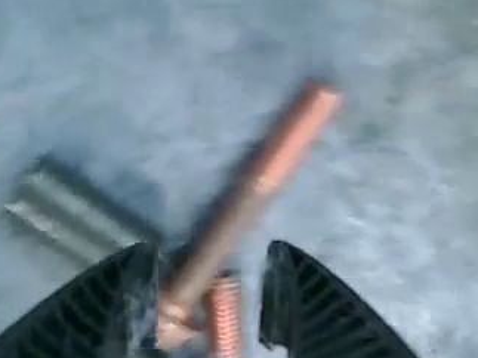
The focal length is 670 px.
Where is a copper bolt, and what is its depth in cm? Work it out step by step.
Pixel: (290, 139)
Edges: (158, 344), (323, 85)
Size in pixels = sqrt((323 - 158)^2 + (344 - 85)^2) = 307 px
True size ≈ 7.4 cm
Depth = focal length * true size / size in pixels = 670 * 7.4 / 307 = 16.1 cm
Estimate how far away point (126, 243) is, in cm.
16.7
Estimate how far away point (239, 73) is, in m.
0.161
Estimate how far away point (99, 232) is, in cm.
16.6
